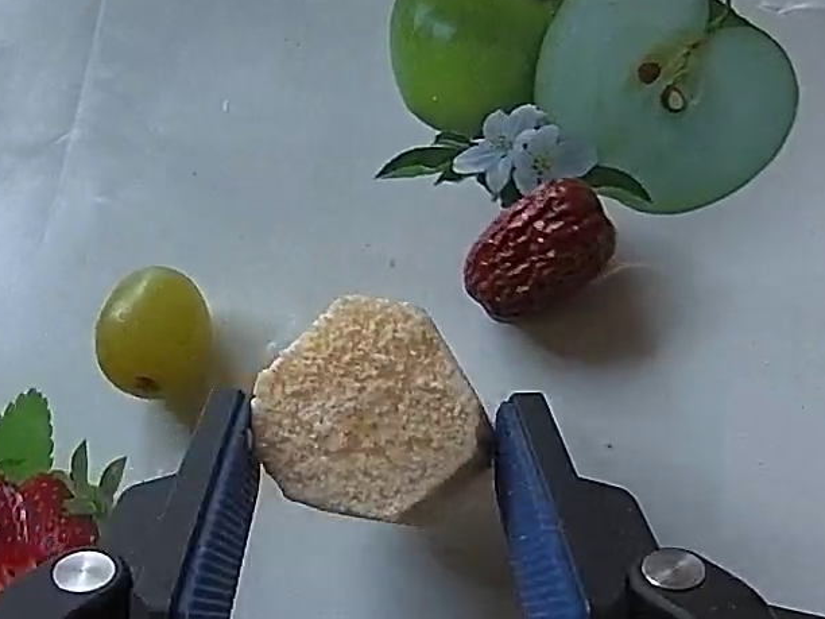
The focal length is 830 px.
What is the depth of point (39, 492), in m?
0.17
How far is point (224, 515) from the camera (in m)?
0.09
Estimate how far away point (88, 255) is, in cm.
18.9
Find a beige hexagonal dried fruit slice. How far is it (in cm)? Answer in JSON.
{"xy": [367, 413], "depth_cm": 11.8}
